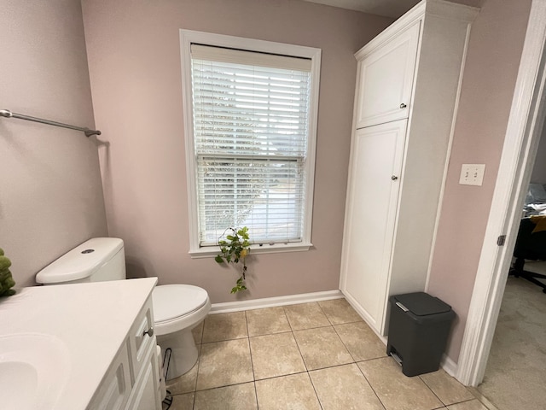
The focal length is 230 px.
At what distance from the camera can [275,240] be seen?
1.97 m

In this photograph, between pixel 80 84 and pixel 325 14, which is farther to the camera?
pixel 325 14

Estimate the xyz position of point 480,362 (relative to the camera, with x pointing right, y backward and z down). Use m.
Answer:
(1.18, -1.31, 0.89)

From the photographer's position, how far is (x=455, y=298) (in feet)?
4.56

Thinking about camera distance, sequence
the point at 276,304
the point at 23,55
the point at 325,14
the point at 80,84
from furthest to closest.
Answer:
the point at 276,304, the point at 325,14, the point at 80,84, the point at 23,55

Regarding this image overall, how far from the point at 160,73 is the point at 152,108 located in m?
0.24

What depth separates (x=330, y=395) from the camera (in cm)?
130

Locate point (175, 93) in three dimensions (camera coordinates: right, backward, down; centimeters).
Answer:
(-67, -159, -77)

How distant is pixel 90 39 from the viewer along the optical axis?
1457mm

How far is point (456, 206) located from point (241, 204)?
1.43 meters

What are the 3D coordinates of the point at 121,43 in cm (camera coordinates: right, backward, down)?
(-98, -149, -104)

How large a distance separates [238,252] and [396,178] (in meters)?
1.24

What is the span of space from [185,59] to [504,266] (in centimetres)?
223

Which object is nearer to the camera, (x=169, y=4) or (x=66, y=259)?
(x=66, y=259)

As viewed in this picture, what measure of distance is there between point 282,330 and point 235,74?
1.93 metres

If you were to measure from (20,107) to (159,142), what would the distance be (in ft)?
2.25

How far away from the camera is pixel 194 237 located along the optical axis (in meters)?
1.79

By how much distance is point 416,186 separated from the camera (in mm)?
1422

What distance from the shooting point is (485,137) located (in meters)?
1.22

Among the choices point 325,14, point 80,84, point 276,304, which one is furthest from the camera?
point 276,304

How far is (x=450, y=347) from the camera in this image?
1447 mm

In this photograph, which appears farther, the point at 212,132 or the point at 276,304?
the point at 276,304

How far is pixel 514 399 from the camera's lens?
4.23ft
